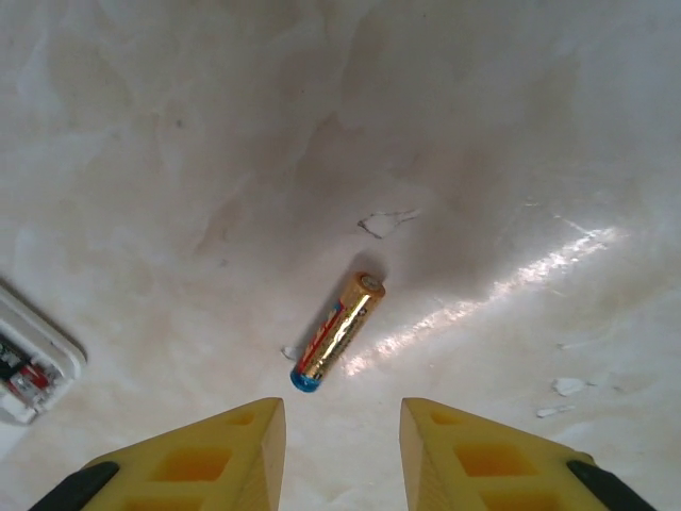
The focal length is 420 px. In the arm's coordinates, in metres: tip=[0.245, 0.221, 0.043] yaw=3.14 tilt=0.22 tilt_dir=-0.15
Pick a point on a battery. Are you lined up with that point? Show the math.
Battery: pixel (338, 332)
Going straight down, the gripper lands at: (368, 328)
Gap right in the image ~ -0.007 m
Gap up in the image ~ 0.003 m
Image right, in the arm's axes = (cos(yaw), sin(yaw)) = (cos(3.14), sin(3.14)) = (-1.000, 0.002)
Image up, in the arm's axes = (-sin(yaw), cos(yaw)) = (-0.002, -1.000)
Move = gap right * image right + gap up * image up = -0.007 * (-1.000, 0.002) + 0.003 * (-0.002, -1.000) = (0.007, -0.003) m
Goal = tip + move = (0.245, 0.221) + (0.007, -0.003) = (0.252, 0.218) m
Distance to move = sqrt(0.007**2 + (-0.003)**2) = 0.008 m
Lined up (within 0.02 m)? 0.008 < 0.02, so yes
